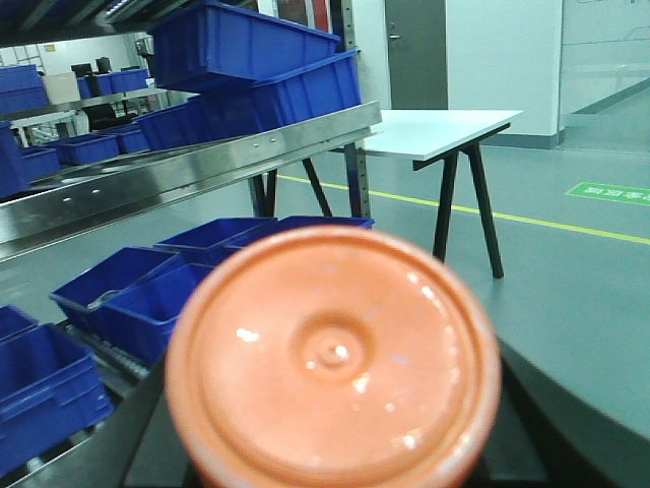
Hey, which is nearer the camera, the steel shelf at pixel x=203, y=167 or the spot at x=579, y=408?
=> the spot at x=579, y=408
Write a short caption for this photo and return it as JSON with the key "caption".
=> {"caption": "A glossy orange object up close in a room with blue storage bins"}
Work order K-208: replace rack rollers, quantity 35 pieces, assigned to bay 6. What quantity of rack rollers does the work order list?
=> 35 pieces
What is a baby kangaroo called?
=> A joey
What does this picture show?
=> A round, shiny orange object is close to the camera in an indoor work area, with blue plastic bins on metal racks and a table behind it.
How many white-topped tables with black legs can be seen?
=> There is one white-topped table with black legs.
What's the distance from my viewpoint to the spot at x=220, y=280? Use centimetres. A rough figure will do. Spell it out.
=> nine centimetres
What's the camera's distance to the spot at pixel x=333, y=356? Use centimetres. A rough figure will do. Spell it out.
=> eight centimetres
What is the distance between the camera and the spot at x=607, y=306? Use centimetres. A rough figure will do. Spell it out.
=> one hundred seventy-seven centimetres
